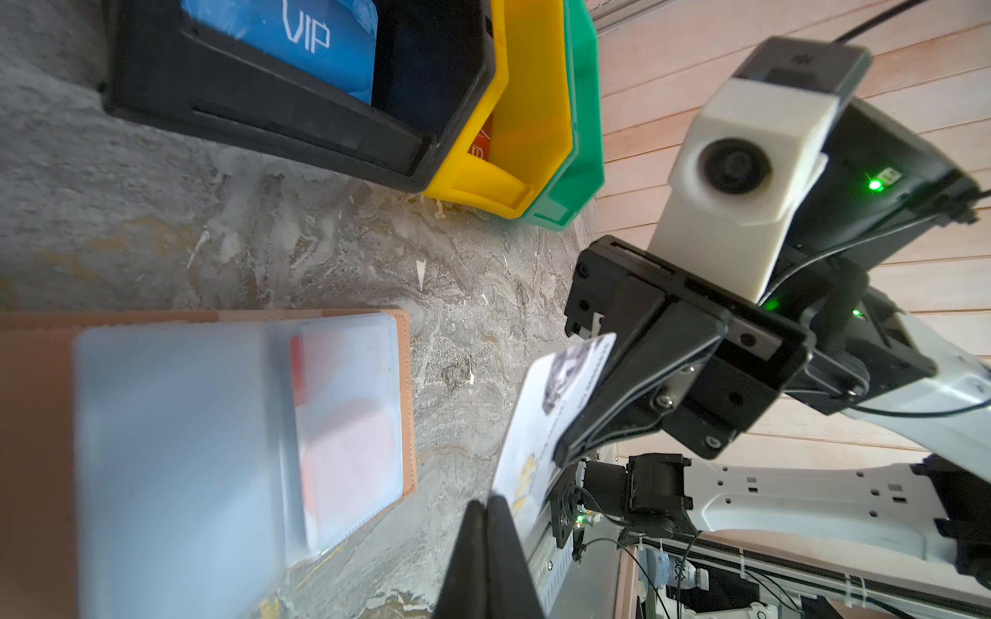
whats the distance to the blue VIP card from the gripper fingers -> 7.2in
